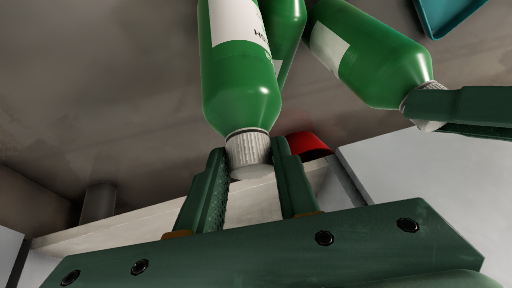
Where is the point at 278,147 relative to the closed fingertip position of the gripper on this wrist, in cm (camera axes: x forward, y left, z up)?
(-2.2, -1.8, 0.5)

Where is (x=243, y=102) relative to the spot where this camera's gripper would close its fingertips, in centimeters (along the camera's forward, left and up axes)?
(-1.3, 0.4, 3.4)

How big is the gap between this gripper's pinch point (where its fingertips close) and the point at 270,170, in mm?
19

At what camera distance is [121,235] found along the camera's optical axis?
0.352 meters

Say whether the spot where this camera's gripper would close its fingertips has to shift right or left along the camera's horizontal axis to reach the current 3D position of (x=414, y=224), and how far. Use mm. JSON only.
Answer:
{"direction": "right", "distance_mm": 43}

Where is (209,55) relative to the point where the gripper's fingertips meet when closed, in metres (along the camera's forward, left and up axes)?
(0.005, 0.030, 0.071)

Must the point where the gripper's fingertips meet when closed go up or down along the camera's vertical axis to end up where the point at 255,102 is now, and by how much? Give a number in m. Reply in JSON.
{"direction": "up", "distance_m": 0.034}

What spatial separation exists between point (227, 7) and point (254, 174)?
5.17 inches

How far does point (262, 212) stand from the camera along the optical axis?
1.464 ft

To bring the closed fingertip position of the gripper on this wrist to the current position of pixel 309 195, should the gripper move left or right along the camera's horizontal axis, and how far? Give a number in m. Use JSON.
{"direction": "right", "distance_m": 0.026}

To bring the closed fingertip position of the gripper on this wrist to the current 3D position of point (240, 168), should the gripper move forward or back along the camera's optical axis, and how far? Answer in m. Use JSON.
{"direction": "back", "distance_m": 0.020}

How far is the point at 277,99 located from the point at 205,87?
0.051 meters

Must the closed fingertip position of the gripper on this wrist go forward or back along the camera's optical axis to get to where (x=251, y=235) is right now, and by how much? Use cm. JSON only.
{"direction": "back", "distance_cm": 9.1}

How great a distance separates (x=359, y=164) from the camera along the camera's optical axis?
34.0 cm

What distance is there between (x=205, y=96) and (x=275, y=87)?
49mm

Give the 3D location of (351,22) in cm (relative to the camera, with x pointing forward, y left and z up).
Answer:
(20.1, -8.8, 11.2)

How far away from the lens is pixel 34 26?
0.211m

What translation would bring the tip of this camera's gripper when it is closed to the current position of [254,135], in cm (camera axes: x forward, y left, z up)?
(-1.3, -0.3, 1.3)

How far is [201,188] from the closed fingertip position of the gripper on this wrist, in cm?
5.2

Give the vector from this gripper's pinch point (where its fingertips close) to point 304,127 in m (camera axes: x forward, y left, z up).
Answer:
(0.298, -0.104, 0.041)
